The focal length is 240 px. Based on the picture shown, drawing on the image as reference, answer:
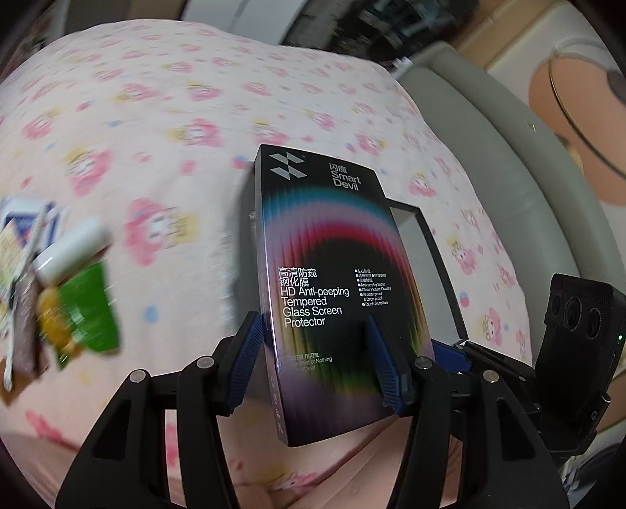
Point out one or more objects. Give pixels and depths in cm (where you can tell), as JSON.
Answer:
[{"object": "green packet", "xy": [90, 309]}, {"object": "white tube", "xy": [71, 255]}, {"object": "screen protector box", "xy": [333, 282], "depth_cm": 12.2}, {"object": "pink bedspread", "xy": [164, 118], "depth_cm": 31.8}]

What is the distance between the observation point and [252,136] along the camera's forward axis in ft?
1.339

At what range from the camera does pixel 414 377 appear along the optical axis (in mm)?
69

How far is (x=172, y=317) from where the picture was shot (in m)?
0.219

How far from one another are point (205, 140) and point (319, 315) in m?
0.366

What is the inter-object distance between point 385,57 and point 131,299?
2210 millimetres

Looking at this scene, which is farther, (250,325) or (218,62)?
(218,62)

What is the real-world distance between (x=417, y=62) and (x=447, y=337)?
4.478 ft

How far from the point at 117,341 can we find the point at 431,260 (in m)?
0.444

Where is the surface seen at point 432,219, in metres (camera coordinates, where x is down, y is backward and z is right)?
(-0.085, -0.510, 0.285)

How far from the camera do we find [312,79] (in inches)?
27.24

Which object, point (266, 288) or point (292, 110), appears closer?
point (266, 288)

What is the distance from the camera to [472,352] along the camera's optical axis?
0.149 m

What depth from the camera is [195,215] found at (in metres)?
0.281

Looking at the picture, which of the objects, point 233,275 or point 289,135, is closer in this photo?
point 233,275

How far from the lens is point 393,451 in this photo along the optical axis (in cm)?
24.2

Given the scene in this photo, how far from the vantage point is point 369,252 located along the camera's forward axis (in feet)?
0.459

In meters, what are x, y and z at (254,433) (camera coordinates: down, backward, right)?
(0.196, -0.208, -0.062)
